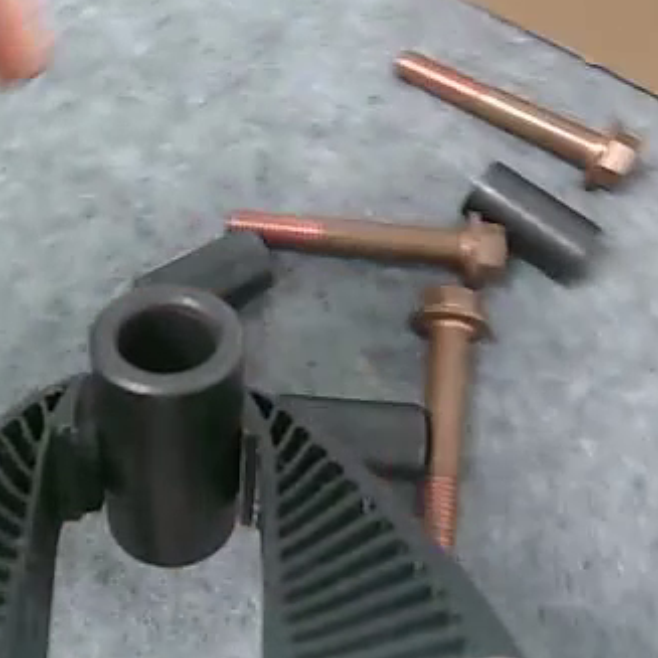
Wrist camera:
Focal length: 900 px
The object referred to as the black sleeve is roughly 1.6 inches long.
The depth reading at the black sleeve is 4.5 inches.
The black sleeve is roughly 0.9 inches across.
